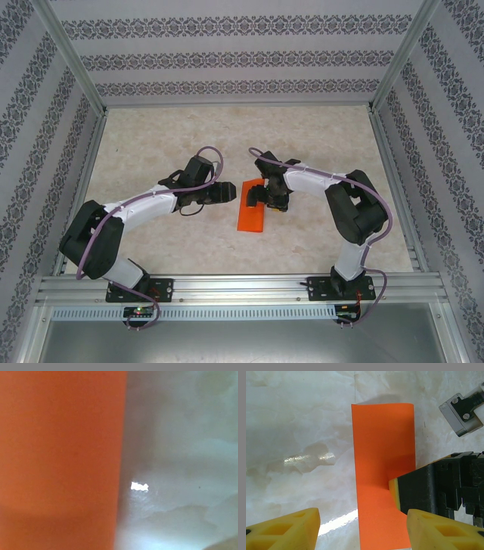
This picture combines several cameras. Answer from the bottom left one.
What's the distance to the spot at (x=194, y=400) from the camera position in m? Reply in plain English.

Roughly 0.067 meters from the viewpoint.

Camera-to-paper @ (x=26, y=432) range in m? Reply in plain English.

Roughly 0.065 meters.

Depth to the spot at (x=2, y=516), please. (Unit: m) Reply in plain English.

Somewhere near 0.078 meters.

Depth estimate for the spot at (x=28, y=434), please. (Unit: m) Reply in plain English.

0.065 meters or so.

What's the depth of the spot at (x=202, y=431) in this frame in m? Reply in plain English.

0.071 meters, roughly.

